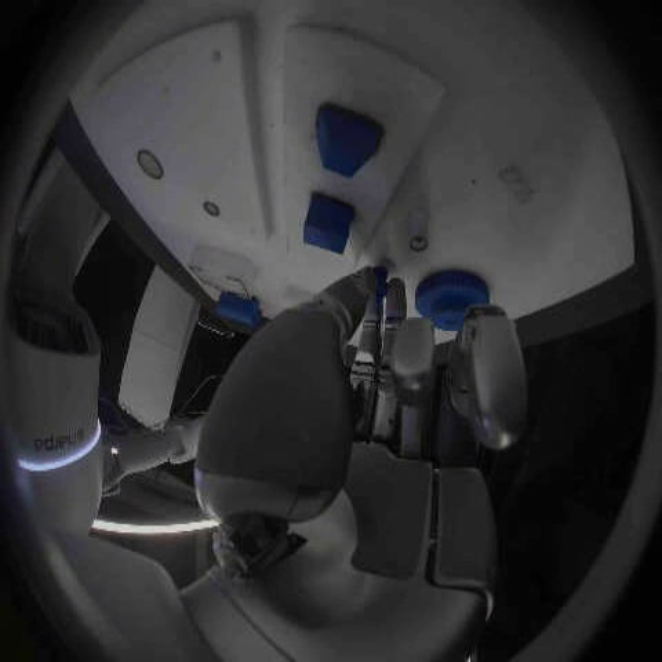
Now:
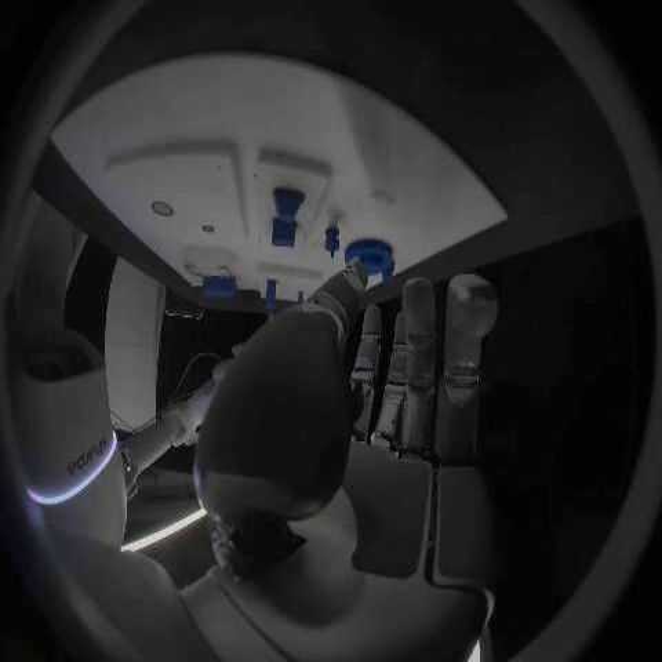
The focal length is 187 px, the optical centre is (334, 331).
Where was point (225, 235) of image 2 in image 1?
[237, 226]
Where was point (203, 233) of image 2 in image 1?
[207, 218]
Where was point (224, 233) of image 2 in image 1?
[234, 223]
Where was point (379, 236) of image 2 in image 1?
[479, 268]
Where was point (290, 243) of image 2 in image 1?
[337, 243]
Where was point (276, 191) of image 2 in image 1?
[324, 109]
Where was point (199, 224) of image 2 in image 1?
[199, 199]
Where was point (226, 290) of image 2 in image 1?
[247, 314]
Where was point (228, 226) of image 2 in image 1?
[238, 205]
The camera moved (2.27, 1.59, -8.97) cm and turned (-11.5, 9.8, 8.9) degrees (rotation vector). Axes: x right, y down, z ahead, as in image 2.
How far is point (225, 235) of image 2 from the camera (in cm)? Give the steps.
Match in image 1: (237, 226)
Lens distortion: too large to triangulate
Estimated depth ~ 17.7 cm
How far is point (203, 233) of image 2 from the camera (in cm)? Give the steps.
Match in image 1: (207, 218)
Lens distortion: too large to triangulate
Estimated depth ~ 17.0 cm
